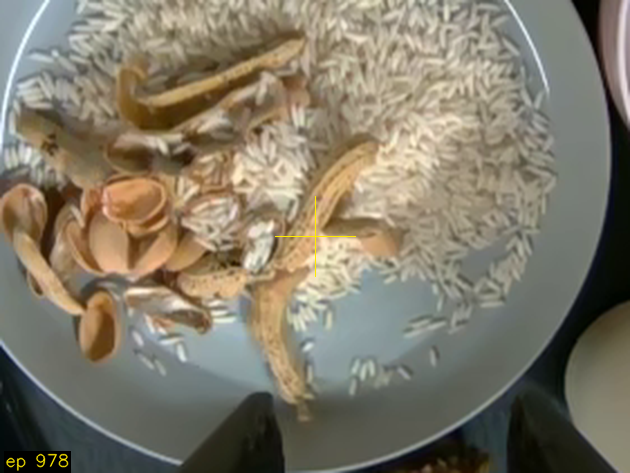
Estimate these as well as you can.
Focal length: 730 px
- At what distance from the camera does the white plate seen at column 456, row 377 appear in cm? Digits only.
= 23.9
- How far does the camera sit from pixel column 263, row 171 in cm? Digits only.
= 19.8
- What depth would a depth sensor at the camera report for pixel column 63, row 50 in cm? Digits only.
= 21.1
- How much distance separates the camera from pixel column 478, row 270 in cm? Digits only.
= 23.3
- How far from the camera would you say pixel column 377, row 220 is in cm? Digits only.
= 21.1
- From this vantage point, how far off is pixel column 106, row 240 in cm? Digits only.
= 21.4
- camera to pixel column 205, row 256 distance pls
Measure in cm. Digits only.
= 21.5
